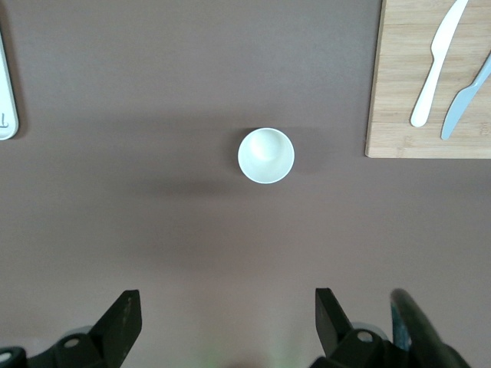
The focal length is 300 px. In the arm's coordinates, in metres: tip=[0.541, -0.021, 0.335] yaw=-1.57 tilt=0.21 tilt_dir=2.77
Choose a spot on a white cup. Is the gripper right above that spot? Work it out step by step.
White cup: pixel (266, 152)
Going straight down, the gripper lands at: (252, 166)
Gap right in the image ≈ 0.019 m
Gap up in the image ≈ 0.011 m
Image right, in the arm's axes = (cos(yaw), sin(yaw)) = (cos(-1.57), sin(-1.57)) = (0.001, -1.000)
Image up, in the arm's axes = (-sin(yaw), cos(yaw)) = (1.000, 0.001)
Move = gap right × image right + gap up × image up = 0.019 × (0.001, -1.000) + 0.011 × (1.000, 0.001) = (0.011, -0.019) m
New position = tip + move = (0.541, -0.021) + (0.011, -0.019) = (0.552, -0.040) m
Distance to move = √(0.011² + (-0.019)²) = 0.022 m
Lined up (within 0.02 m)? 0.022 ≥ 0.02, so no
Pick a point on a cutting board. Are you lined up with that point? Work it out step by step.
Cutting board: pixel (410, 22)
Going straight down, the gripper lands at: (252, 166)
Gap right in the image ≈ 0.213 m
Gap up in the image ≈ 0.194 m
Image right, in the arm's axes = (cos(yaw), sin(yaw)) = (cos(-1.57), sin(-1.57)) = (0.001, -1.000)
Image up, in the arm's axes = (-sin(yaw), cos(yaw)) = (1.000, 0.001)
Move = gap right × image right + gap up × image up = 0.213 × (0.001, -1.000) + 0.194 × (1.000, 0.001) = (0.194, -0.213) m
New position = tip + move = (0.541, -0.021) + (0.194, -0.213) = (0.735, -0.234) m
Distance to move = √(0.194² + (-0.213)²) = 0.288 m
Lined up (within 0.02 m)? 0.288 ≥ 0.02, so no
